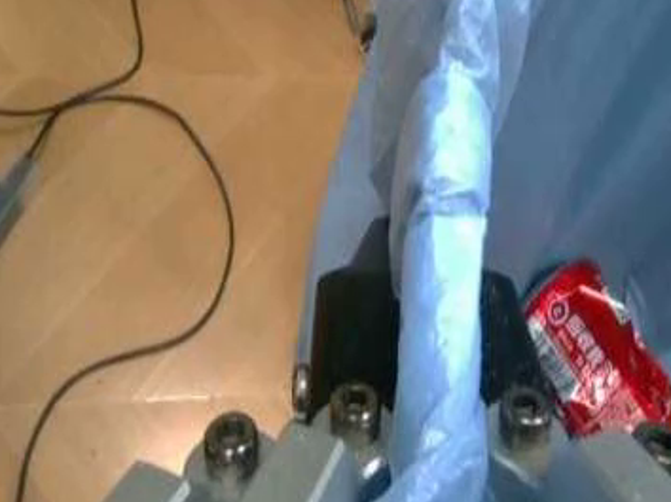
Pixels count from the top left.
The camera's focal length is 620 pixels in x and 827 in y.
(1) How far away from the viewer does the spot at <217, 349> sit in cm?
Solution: 90.0 cm
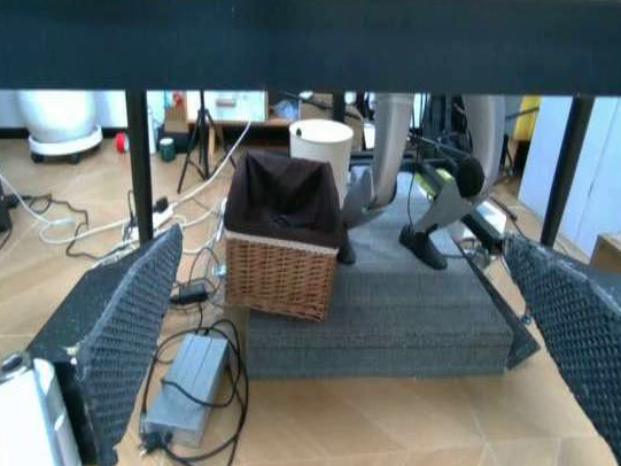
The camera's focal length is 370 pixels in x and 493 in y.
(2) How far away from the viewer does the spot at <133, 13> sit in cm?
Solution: 18.1 cm
